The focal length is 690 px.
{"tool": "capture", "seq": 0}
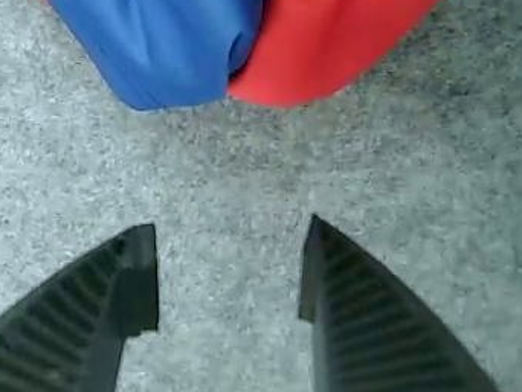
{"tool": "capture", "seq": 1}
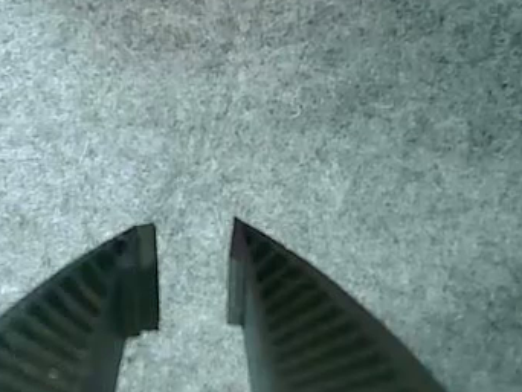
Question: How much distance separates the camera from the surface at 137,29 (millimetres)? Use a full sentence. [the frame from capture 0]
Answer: The distance from the camera to the surface at 137,29 comes out to 191 mm.

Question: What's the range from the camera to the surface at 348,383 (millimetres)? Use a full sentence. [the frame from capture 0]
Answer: The surface at 348,383 lies at roughly 96 mm from the camera.

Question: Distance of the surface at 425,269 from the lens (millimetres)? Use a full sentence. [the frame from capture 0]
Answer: The range from the camera to the surface at 425,269 is 255 mm.

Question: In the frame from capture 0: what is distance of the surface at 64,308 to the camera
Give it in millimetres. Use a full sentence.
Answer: The distance from the camera to the surface at 64,308 is 103 mm.

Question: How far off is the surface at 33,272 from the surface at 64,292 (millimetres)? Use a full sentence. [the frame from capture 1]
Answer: As the crow flies, the surface at 64,292 to the surface at 33,272 is 129 mm.

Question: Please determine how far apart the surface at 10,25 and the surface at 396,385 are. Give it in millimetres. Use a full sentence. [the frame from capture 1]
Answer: The surface at 10,25 and the surface at 396,385 are 171 mm apart.

